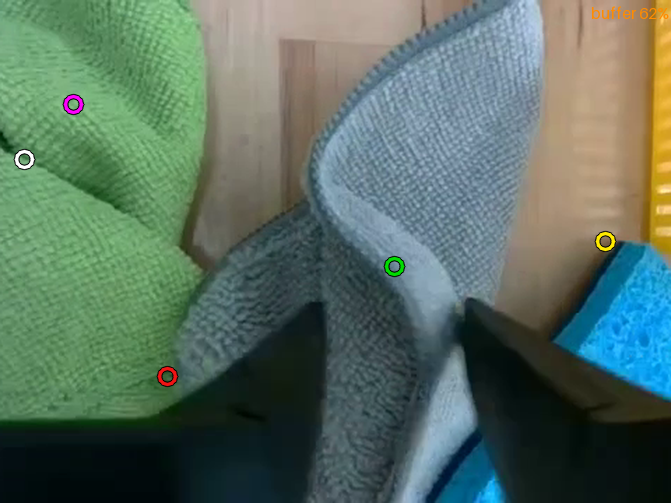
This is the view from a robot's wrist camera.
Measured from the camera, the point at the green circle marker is 98 mm away.
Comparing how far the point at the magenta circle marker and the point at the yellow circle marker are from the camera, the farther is the point at the yellow circle marker.
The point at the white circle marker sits 98 mm from the camera.
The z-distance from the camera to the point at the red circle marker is 116 mm.
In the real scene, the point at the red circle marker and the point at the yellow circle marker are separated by 142 mm, point to point.
